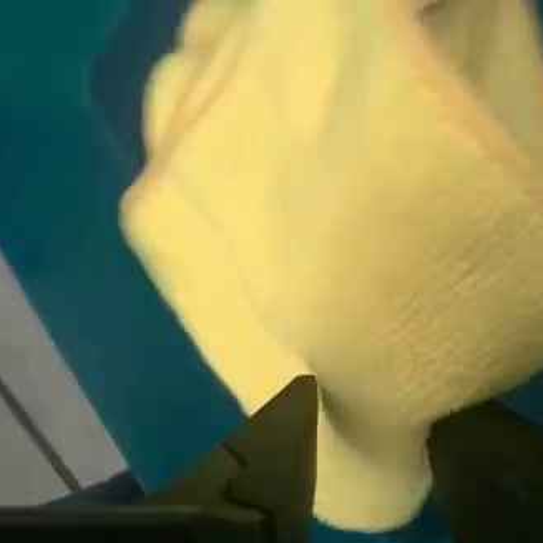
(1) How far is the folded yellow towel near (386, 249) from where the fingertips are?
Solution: The folded yellow towel near (386, 249) is 32 millimetres away.
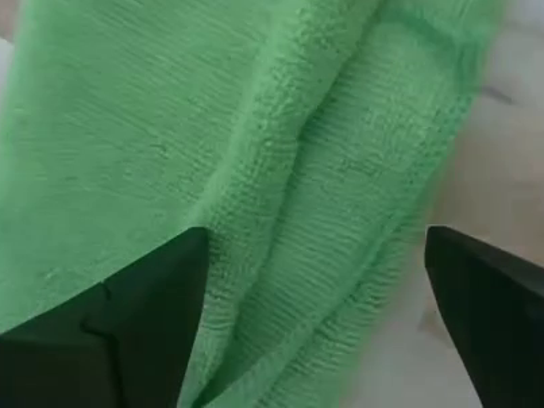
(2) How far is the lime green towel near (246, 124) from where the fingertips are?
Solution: The lime green towel near (246, 124) is 34 millimetres away.
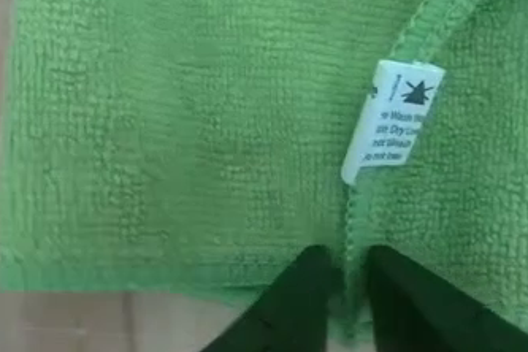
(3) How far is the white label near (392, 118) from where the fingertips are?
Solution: The white label near (392, 118) is 32 millimetres away.
